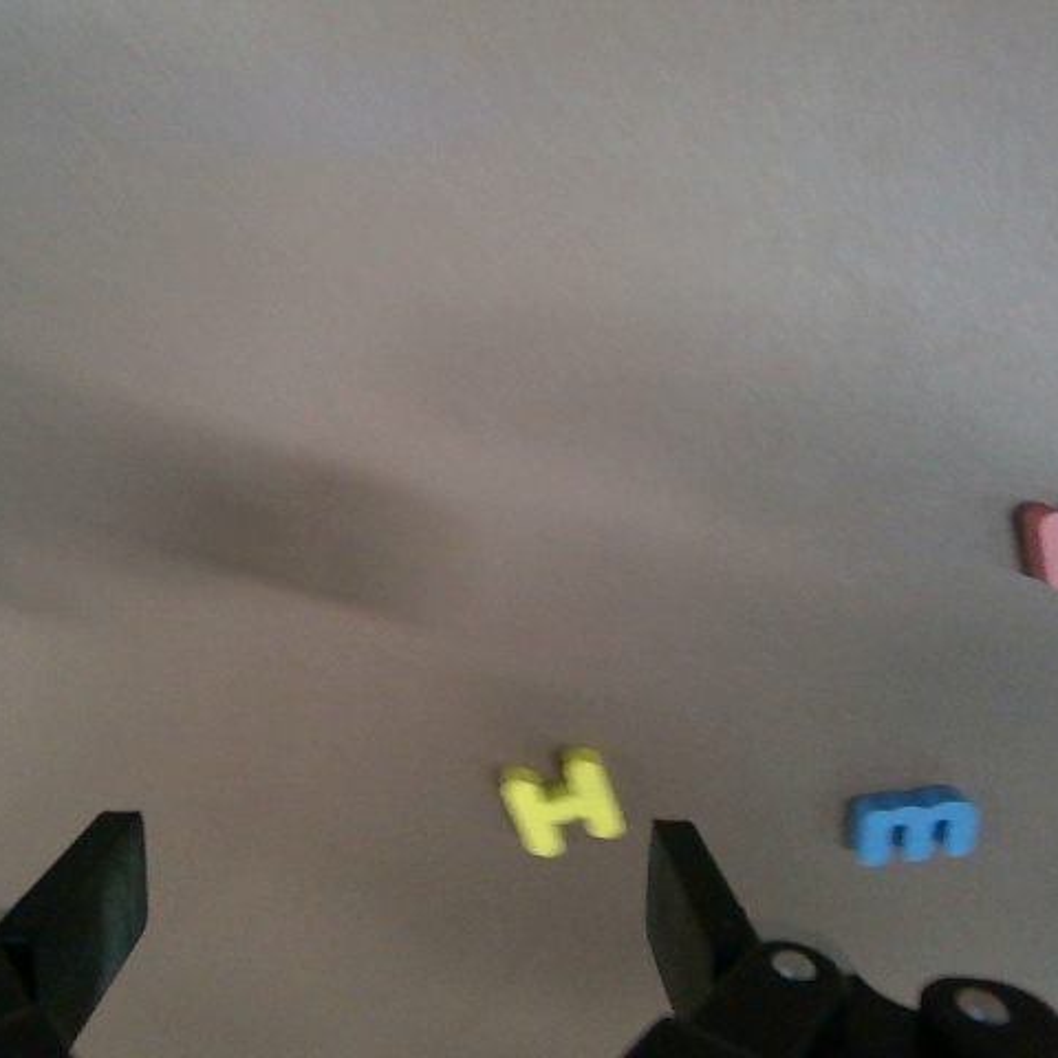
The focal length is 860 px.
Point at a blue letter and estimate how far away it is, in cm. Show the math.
Position in the image: (913, 825)
Edges: (850, 832), (979, 818)
Span in pixels = sqrt((979 - 850)^2 + (832 - 818)^2) = 130 px
True span: about 4.0 cm
Depth = focal length * true span / span in pixels = 860 * 4.0 / 130 = 26.5 cm
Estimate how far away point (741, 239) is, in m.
0.207
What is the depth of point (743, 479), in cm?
23.2
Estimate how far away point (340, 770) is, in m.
0.267
